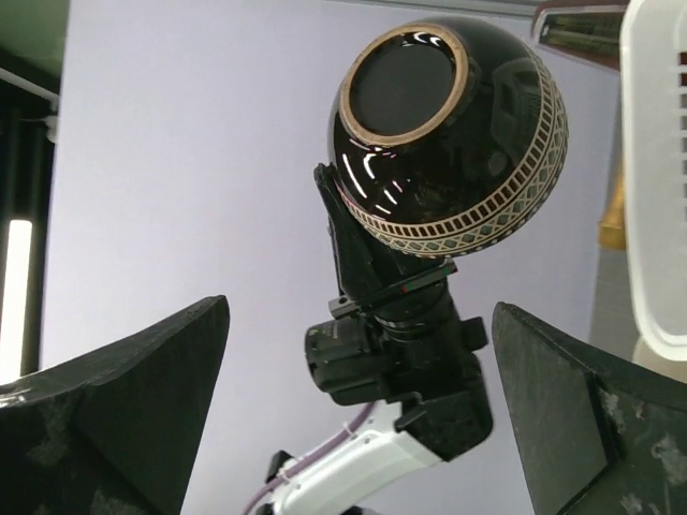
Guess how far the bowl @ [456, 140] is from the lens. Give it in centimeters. 17.1 centimeters or so.
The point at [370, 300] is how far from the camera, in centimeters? Estimated at 27.0 centimeters.
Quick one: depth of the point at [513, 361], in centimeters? Around 12.7 centimeters.
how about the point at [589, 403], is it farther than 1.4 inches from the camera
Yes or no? yes
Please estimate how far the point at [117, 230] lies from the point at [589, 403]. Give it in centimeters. I get 87.6 centimeters.
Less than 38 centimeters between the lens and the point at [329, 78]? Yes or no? no
